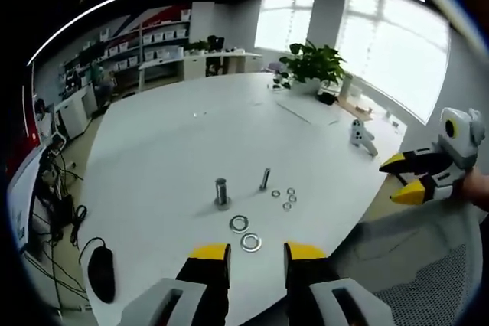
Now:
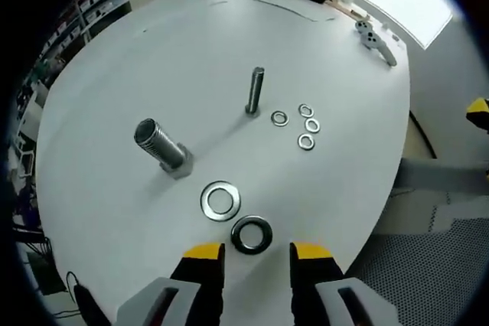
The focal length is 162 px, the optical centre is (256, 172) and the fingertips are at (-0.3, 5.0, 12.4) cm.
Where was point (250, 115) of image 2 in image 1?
[261, 189]
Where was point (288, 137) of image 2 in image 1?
[278, 203]
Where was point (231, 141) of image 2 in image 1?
[250, 200]
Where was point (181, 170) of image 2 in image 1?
[224, 206]
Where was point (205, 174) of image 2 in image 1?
[235, 211]
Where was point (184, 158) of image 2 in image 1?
[227, 200]
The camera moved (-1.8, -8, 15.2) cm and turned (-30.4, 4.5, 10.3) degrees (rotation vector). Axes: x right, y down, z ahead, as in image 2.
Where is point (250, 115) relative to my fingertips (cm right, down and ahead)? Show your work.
Match in image 1: (261, 189)
Lens distortion: too large to triangulate
Depth by eye: about 16.4 cm
Right of the camera: about -0.6 cm
Down from the camera: about -6.0 cm
Offset = (right, down, depth) - fingertips = (-0.6, -6.0, 16.4) - (-0.3, 5.0, 12.4) = (-0.3, -11.0, 4.0) cm
If I closed now, would that point be between the fingertips? no
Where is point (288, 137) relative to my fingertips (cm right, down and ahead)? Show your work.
Match in image 1: (278, 203)
Lens distortion: too large to triangulate
Depth by eye: about 16.2 cm
Right of the camera: about 3.4 cm
Down from the camera: about -3.6 cm
Offset = (right, down, depth) - fingertips = (3.4, -3.6, 16.2) - (-0.3, 5.0, 12.4) = (3.7, -8.6, 3.8) cm
If I closed now, would that point be between the fingertips? no
